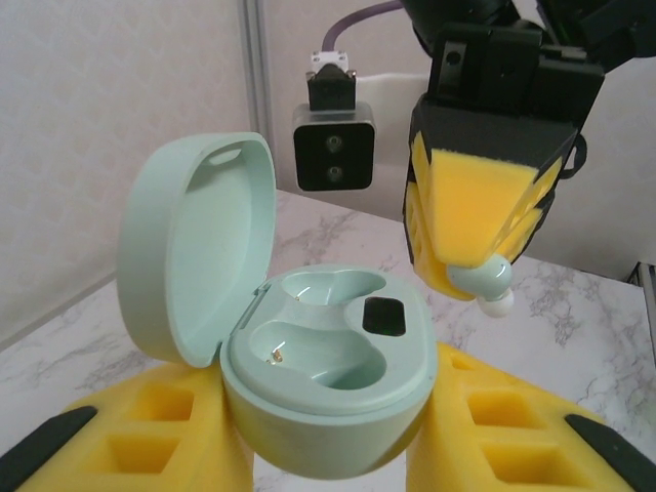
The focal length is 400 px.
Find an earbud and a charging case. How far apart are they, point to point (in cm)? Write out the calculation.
Earbud: at (488, 281), depth ≈ 12.9 cm
Charging case: at (324, 351), depth ≈ 7.4 cm
Gap across the image ≈ 5.3 cm
Depth gap = 12.9 - 7.4 = 5.5 cm
Total distance = √(gap across the image² + depth gap²) = √(5.3² + 5.5²) = 7.6 cm
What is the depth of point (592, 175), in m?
0.607
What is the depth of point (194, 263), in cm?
7.9
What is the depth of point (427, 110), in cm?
15.8
